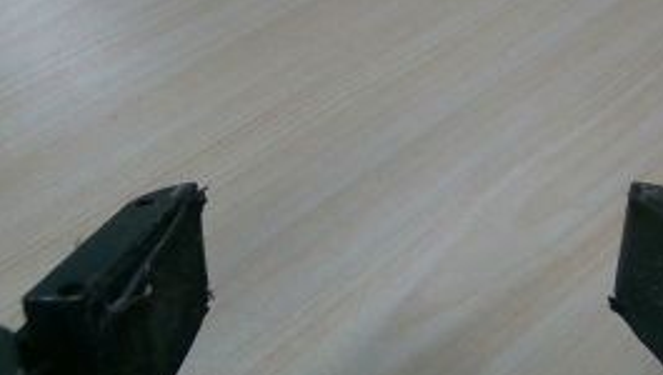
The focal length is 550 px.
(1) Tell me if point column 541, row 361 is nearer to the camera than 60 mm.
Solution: no
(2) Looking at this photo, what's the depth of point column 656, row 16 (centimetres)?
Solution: approx. 20 cm
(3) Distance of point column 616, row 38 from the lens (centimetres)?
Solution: approx. 19 cm
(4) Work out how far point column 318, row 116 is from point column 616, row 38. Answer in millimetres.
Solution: approx. 114 mm
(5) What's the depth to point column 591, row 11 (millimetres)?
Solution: approx. 204 mm
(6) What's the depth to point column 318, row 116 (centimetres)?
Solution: approx. 19 cm
